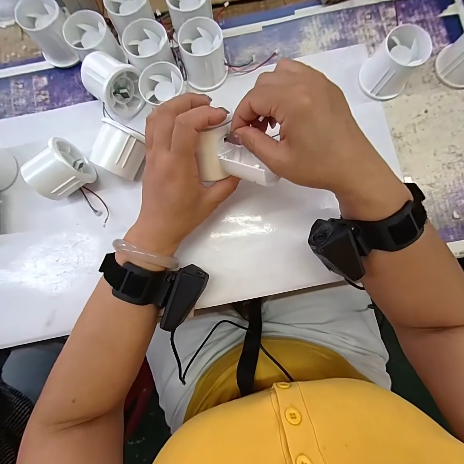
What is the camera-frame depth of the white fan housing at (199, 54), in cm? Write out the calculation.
Edge pixels: (195, 17), (211, 90)
Physical size across the view ≈ 9.3 cm
Size in the image = √((211 - 195)² + (90 - 17)²) = 75 px
Focal length ≈ 240 px
Distance = focal length × physical size / size in the image = 240 × 9.3 / 75 = 29.8 cm
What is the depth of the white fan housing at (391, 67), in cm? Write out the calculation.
Edge pixels: (423, 28), (366, 95)
Physical size across the view ≈ 10.4 cm
Size in the image = √((423 - 366)² + (95 - 28)²) = 88 px
Distance = focal length × physical size / size in the image = 240 × 10.4 / 88 = 28.4 cm
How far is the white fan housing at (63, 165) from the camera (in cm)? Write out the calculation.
Edge pixels: (49, 139), (92, 183)
Physical size across the view ≈ 7.3 cm
Size in the image = √((92 - 49)² + (183 - 139)²) = 62 px
Distance = focal length × physical size / size in the image = 240 × 7.3 / 62 = 28.3 cm
